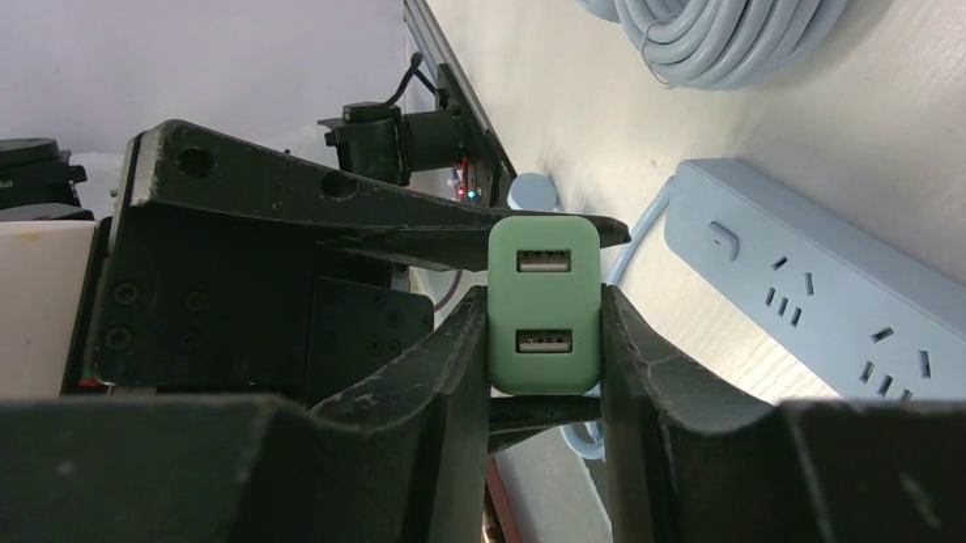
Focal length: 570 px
How far must I translate sideways so my jaws align with the socket strip?

Right by 101 millimeters

Looking at this frame, how far are the fingertips from the green USB charger plug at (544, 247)?

23 millimeters

